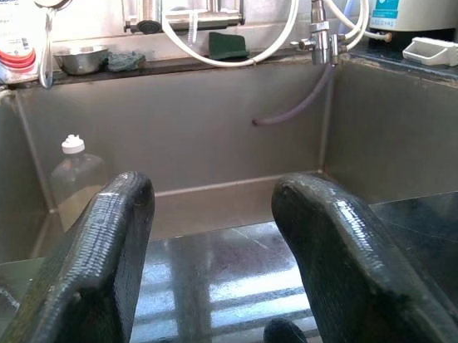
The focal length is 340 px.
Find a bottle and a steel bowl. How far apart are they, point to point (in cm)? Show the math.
Bottle: at (80, 177), depth: about 45.8 cm
Steel bowl: at (76, 61), depth: about 49.0 cm
Offset across the image: about 16.9 cm
Depth offset = 49.0 - 45.8 = 3.2 cm
Total distance = sqrt(offset across the image^2 + depth offset^2) = sqrt(16.9^2 + 3.2^2) = 17.2 cm
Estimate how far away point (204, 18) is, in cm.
50.2
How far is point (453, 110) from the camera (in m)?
0.358
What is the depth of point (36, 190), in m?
0.522
